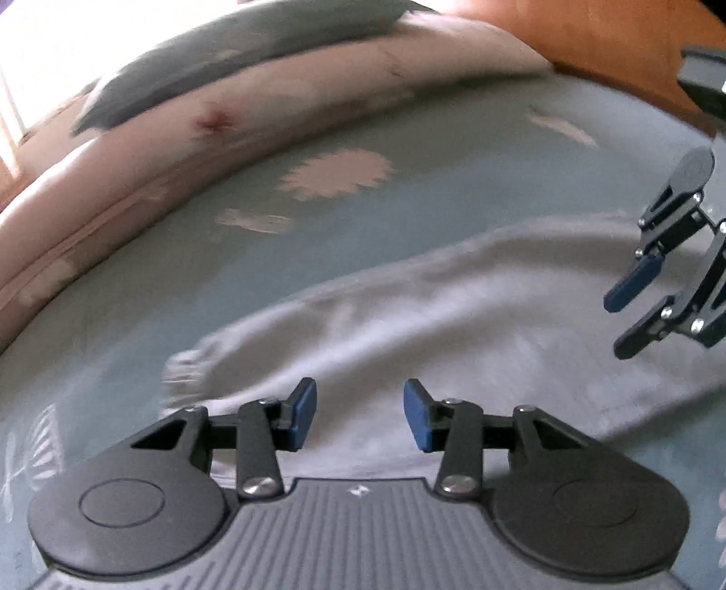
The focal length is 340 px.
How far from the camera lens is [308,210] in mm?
336

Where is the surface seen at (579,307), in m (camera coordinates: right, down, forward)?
(0.153, -0.001, 0.203)

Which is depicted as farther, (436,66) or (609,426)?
(436,66)

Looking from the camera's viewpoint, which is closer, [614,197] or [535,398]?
[535,398]

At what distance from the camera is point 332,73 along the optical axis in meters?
0.442

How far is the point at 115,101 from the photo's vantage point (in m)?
0.367

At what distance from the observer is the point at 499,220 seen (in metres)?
0.276

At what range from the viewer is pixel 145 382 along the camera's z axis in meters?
0.224

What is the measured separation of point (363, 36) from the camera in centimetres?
46.8

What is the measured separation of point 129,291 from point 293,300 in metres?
0.210

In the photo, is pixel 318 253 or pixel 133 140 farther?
pixel 133 140

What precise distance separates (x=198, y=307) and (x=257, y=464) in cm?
23.4

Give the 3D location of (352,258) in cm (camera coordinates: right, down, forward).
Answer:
(-0.7, -4.1, 27.4)

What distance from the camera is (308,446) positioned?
0.176 meters

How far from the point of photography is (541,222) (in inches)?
10.48

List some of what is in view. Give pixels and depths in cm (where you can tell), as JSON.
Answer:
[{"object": "blue-green bedsheet", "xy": [190, 272], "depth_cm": 30.5}, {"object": "grey pillow", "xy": [236, 59], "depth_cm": 41.6}, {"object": "wooden headboard", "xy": [590, 41]}, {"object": "pink floral duvet roll", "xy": [226, 108], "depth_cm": 40.7}, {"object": "light grey garment", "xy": [453, 312], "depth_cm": 22.0}]

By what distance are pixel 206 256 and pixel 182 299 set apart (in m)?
0.058

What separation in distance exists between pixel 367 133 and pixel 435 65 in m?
0.238
